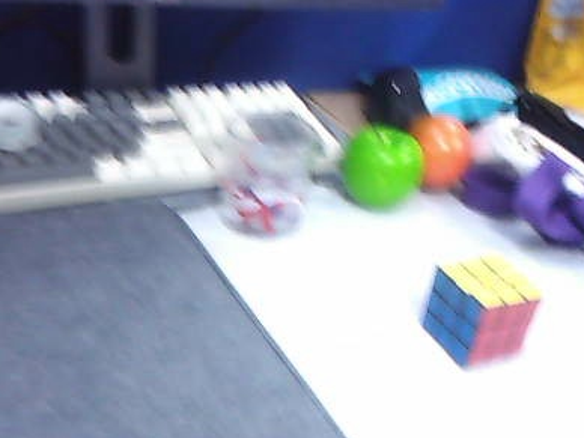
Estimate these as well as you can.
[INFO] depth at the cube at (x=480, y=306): 461 mm
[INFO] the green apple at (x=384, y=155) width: 78 mm
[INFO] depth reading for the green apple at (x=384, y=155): 639 mm
